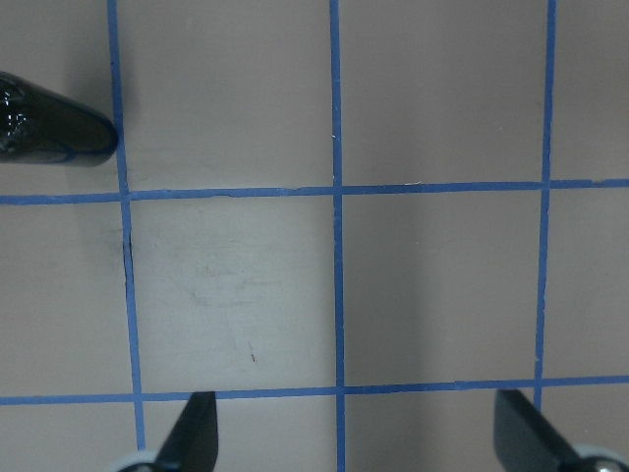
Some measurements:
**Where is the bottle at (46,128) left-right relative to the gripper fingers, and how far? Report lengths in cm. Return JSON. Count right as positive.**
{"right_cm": -23.4}

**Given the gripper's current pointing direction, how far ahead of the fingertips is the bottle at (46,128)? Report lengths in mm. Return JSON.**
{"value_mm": 224}

